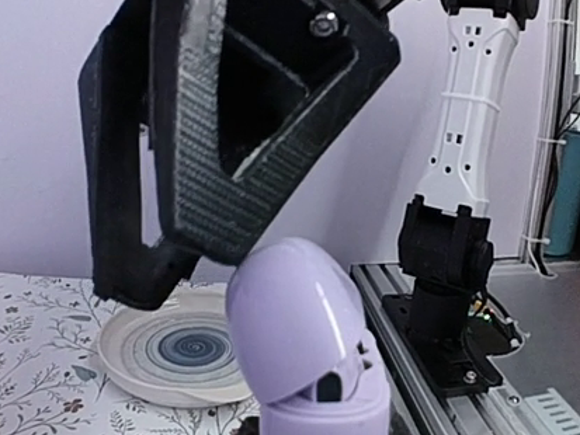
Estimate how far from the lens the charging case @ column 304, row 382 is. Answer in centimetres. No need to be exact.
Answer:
6cm
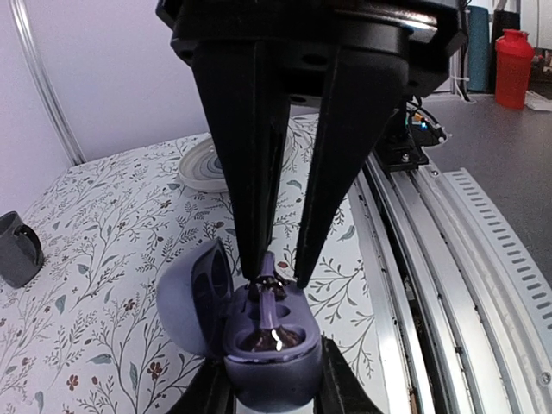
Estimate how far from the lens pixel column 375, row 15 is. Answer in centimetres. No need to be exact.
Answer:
7cm
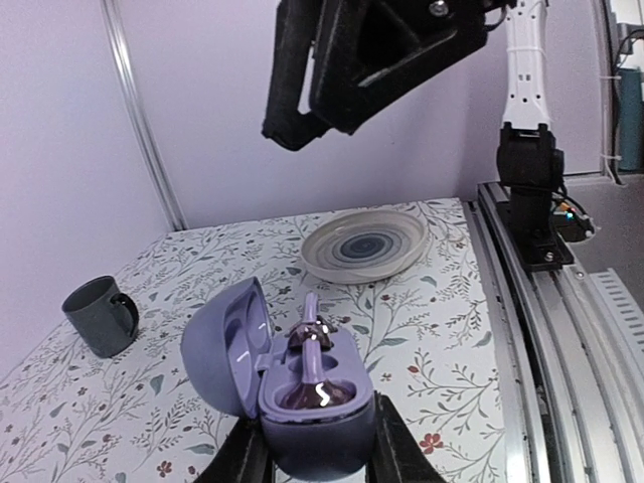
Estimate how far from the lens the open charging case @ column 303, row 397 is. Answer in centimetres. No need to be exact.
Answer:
7cm
